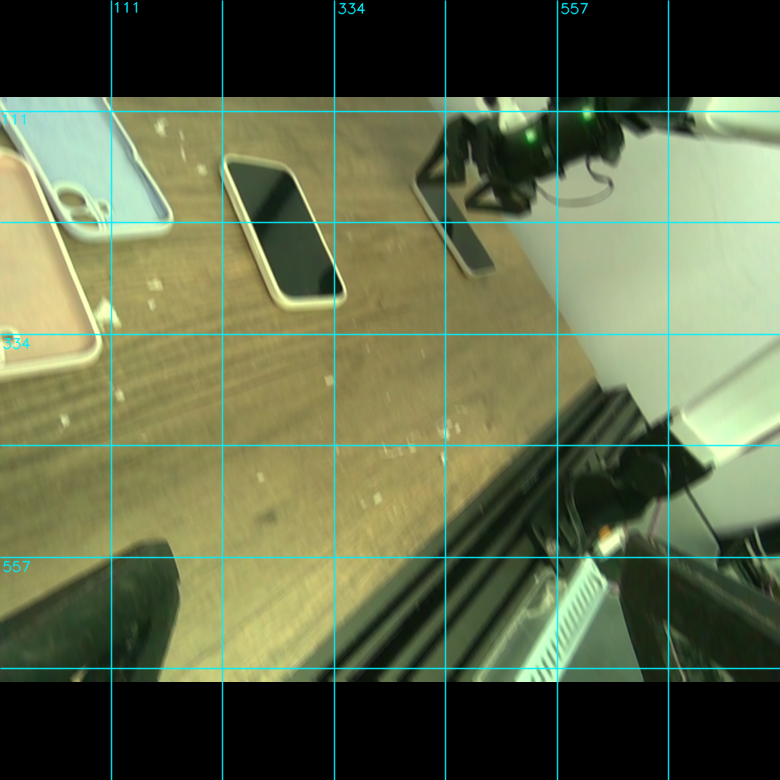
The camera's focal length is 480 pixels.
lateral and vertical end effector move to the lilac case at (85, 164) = Left by 0.222 m / up by 0.078 m.
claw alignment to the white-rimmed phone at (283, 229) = Left by 0.100 m / up by 0.026 m.
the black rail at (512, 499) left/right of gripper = Right.
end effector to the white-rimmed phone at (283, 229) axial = 0.373 m.
